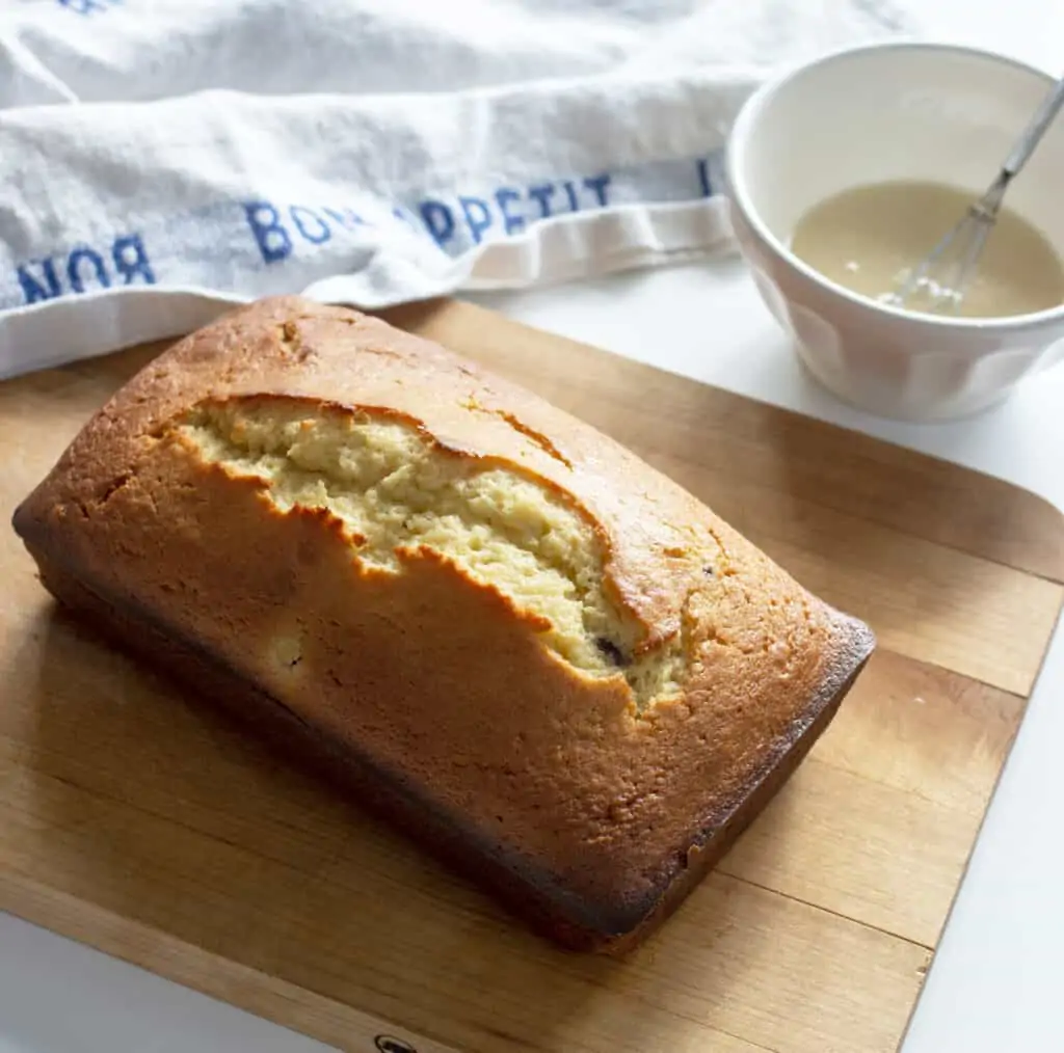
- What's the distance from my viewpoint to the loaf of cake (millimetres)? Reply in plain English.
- The depth is 536 millimetres.
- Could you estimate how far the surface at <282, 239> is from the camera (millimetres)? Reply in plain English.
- Maybe 681 millimetres.
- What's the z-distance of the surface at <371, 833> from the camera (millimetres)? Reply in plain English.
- That's 572 millimetres.
